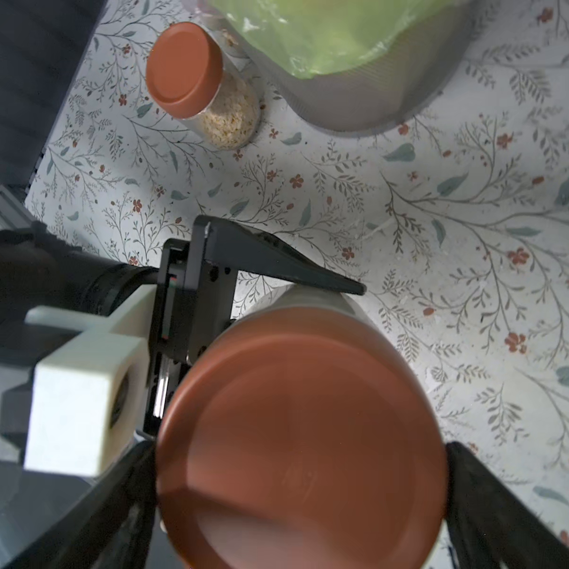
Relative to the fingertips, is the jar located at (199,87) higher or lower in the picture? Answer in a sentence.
The jar located at (199,87) is higher in the picture.
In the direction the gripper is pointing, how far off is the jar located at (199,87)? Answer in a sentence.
Along the gripper's pointing direction, the jar located at (199,87) lies ahead of the fingertips by 291 millimeters.
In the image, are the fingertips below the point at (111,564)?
No.
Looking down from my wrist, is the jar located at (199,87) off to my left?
Yes.
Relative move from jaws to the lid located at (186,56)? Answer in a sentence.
To land the fingertips on the lid located at (186,56), translate the gripper 118 millimeters left, 131 millimeters up and 310 millimeters forward.
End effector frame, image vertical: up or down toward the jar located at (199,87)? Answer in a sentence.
In the camera picture, the jaws need to travel toward the jar located at (199,87) by going up.
